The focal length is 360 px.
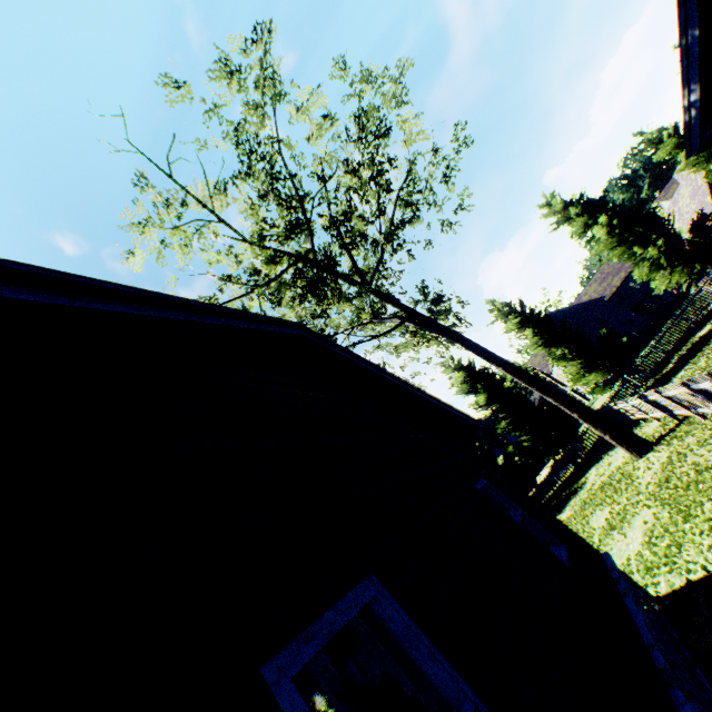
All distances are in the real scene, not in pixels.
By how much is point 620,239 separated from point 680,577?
28.0 metres

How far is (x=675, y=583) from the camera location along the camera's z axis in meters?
6.51

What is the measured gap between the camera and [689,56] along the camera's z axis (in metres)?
5.85

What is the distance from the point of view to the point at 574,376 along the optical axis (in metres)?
27.3

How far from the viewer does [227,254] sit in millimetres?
15578

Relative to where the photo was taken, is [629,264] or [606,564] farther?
[629,264]

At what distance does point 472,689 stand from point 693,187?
5683cm

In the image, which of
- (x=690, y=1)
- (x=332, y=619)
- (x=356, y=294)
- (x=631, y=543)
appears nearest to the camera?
(x=332, y=619)

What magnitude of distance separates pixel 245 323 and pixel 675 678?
220 inches

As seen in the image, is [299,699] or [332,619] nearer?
[299,699]

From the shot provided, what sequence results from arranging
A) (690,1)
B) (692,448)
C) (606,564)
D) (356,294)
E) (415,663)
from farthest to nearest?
(356,294), (692,448), (606,564), (690,1), (415,663)

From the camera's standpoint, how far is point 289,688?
53.9 inches

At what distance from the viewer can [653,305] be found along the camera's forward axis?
52781 mm

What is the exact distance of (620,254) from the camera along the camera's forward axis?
28.2 meters

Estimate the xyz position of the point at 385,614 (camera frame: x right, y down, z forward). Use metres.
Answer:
(0.17, 1.51, 2.08)

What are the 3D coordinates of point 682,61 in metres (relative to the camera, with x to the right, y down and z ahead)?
(5.40, -4.87, 5.89)

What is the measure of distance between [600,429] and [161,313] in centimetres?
1632

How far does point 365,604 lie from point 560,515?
2082cm

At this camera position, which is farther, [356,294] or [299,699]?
[356,294]

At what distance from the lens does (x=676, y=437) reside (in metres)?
11.5

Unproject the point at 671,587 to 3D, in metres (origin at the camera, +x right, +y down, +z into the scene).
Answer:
(5.78, 4.25, 6.53)

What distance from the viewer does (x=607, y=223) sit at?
26.9 m

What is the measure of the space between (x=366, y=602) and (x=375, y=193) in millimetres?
19046
